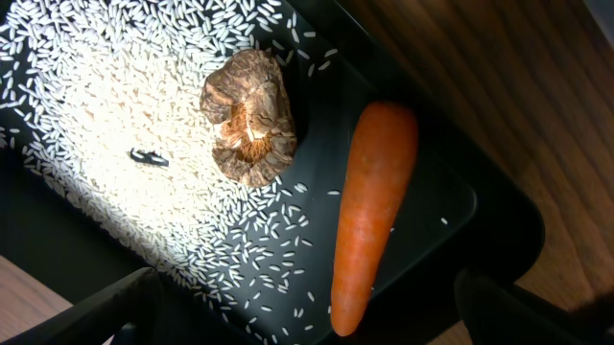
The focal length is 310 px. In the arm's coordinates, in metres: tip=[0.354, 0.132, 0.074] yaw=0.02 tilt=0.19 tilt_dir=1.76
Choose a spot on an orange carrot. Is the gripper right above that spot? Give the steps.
Orange carrot: pixel (369, 211)
Spot straight below the gripper: (312, 193)
Error right in the picture ≈ 0.027 m
Error up in the picture ≈ 0.003 m
Picture right, in the arm's axes = (cos(yaw), sin(yaw)) = (cos(0.02), sin(0.02)) = (1.000, 0.020)
Picture up, in the arm's axes = (-sin(yaw), cos(yaw)) = (-0.020, 1.000)
Move = error right · picture right + error up · picture up = 0.027 · (1.000, 0.020) + 0.003 · (-0.020, 1.000) = (0.027, 0.004) m
New position = tip + move = (0.354, 0.132) + (0.027, 0.004) = (0.381, 0.136) m
Distance to move = √(0.027² + 0.004²) = 0.027 m
Lined up (within 0.02 m)? 0.027 ≥ 0.02, so no
